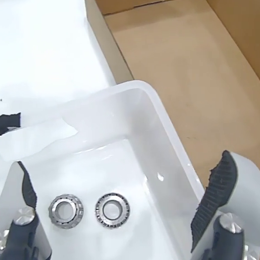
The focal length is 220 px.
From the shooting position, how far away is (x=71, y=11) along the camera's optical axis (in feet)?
1.150

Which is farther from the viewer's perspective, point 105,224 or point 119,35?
point 119,35

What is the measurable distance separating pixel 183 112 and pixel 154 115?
0.364 ft

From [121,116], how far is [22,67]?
0.177 meters

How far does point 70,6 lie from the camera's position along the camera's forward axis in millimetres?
355

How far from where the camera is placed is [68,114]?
0.607ft

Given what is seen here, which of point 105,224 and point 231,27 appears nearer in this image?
point 105,224

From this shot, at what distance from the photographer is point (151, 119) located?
19.9 centimetres

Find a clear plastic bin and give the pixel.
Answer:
(168, 127)

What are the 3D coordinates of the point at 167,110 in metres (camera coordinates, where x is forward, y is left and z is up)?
(0.290, -0.047, 0.025)

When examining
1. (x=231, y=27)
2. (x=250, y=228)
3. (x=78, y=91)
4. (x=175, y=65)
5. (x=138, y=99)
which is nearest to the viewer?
(x=250, y=228)

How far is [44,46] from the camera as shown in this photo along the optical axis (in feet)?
1.056

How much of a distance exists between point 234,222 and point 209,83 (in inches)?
10.35

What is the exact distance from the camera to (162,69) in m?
0.315

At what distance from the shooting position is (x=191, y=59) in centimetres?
32.7

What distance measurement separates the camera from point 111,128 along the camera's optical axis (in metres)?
0.247

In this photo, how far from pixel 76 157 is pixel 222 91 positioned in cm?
21.6

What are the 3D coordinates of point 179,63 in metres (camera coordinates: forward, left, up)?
(0.321, -0.069, 0.093)
